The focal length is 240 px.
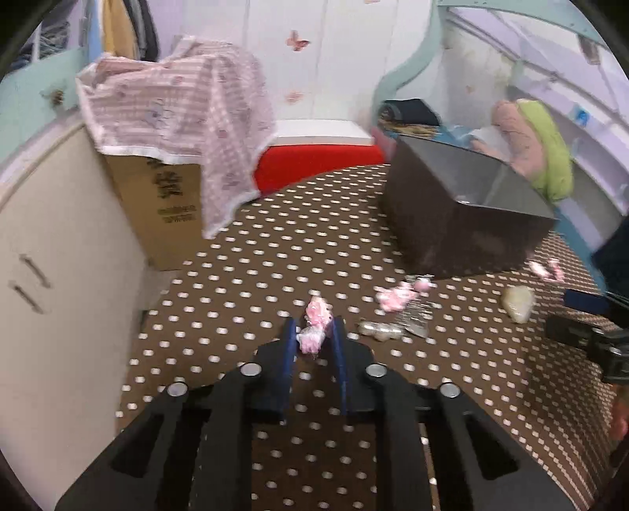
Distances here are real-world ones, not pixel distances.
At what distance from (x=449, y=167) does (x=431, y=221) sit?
10.4 cm

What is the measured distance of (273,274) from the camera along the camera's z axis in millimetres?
157

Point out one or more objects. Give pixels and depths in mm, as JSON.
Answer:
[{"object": "small pink charm", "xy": [315, 332], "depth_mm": 125}, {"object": "brown dotted table", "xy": [275, 252], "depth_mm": 169}, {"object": "pink checked cloth", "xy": [177, 118], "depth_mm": 481}, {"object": "red-and-white box", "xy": [319, 157], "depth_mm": 1131}, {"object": "silver pendant", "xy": [393, 328], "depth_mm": 135}]

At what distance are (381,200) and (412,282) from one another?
8.7cm

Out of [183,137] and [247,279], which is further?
[183,137]

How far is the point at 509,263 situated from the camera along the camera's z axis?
0.545ft

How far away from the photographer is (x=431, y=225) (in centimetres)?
13.5

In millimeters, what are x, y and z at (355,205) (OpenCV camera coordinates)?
(36, -52, 212)

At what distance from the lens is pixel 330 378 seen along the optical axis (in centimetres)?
11.7

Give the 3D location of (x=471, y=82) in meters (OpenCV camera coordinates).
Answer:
(1.116, -1.300, 1.097)

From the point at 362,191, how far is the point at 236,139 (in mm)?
533

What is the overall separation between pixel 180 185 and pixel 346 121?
1085 mm

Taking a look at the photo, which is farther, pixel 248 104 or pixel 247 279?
pixel 248 104

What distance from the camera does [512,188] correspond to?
0.597 ft

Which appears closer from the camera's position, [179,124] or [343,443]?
[343,443]

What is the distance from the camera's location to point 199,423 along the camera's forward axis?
60 millimetres

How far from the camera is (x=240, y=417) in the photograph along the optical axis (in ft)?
0.18

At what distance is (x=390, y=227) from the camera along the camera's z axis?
19.5 cm
